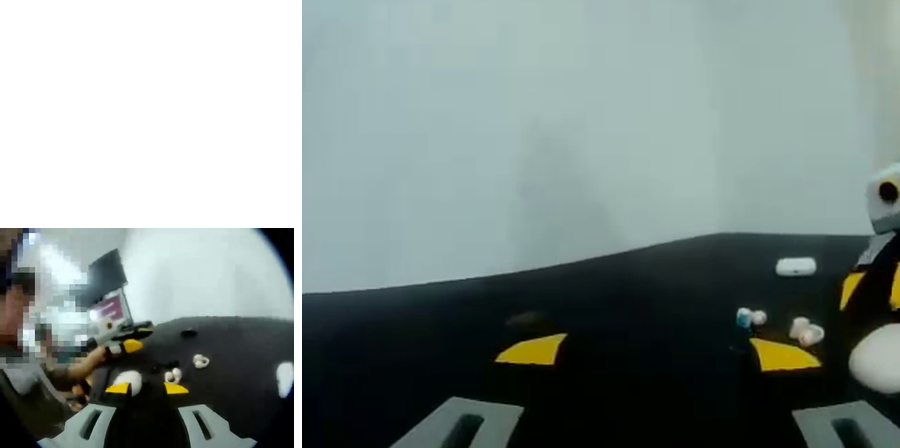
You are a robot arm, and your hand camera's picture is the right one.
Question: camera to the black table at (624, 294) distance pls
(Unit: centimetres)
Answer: roughly 36.0 centimetres

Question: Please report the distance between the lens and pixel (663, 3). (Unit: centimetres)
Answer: roughly 64.8 centimetres

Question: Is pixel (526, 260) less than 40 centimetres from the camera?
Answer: no

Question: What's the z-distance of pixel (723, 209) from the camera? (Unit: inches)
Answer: roughly 31.9 inches

